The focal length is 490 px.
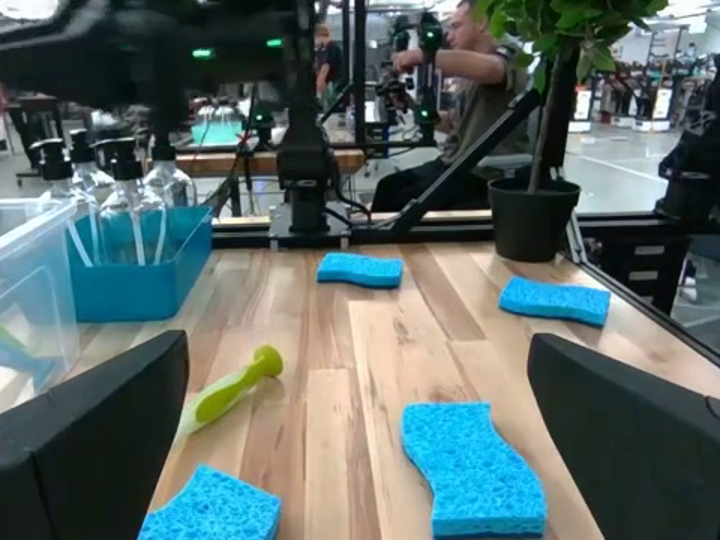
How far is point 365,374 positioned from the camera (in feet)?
1.41

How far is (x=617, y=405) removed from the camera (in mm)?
82

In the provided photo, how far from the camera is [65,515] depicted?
61 mm

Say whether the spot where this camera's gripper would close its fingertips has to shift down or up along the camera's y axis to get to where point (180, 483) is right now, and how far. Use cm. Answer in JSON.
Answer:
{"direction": "down", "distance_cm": 11.9}

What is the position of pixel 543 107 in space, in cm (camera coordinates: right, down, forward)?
(24.4, -21.8, 66.9)

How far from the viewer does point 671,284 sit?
823 mm

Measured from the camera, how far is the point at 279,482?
1.017 feet

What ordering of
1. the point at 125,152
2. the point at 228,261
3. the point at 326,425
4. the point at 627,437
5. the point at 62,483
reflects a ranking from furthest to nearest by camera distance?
the point at 228,261 → the point at 125,152 → the point at 326,425 → the point at 627,437 → the point at 62,483

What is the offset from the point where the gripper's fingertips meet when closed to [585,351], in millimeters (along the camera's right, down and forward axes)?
(42, -4, -12)

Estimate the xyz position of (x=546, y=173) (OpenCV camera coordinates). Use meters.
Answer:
(0.265, -0.138, 0.716)

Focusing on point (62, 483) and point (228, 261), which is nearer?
point (62, 483)

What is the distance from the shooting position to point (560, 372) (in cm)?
9.8

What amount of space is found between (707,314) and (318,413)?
2.39 m

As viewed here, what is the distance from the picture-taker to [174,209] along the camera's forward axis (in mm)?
711

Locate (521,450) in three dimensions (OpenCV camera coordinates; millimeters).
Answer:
(111, 126, 344)

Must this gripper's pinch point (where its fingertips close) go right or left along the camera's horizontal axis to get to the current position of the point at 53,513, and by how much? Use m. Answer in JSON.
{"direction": "left", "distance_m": 0.041}

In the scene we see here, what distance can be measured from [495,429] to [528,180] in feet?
1.54

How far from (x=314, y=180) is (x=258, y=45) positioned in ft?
1.25

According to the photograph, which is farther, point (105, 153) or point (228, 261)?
point (228, 261)

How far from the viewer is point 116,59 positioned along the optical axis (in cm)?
28.3

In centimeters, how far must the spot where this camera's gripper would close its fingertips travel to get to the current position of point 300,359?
35.3

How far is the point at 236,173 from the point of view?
6.228 ft

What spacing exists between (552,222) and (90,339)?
585mm

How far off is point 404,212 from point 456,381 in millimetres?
400

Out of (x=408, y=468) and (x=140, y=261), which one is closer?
(x=408, y=468)

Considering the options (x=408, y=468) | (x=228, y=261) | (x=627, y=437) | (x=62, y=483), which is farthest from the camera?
(x=228, y=261)
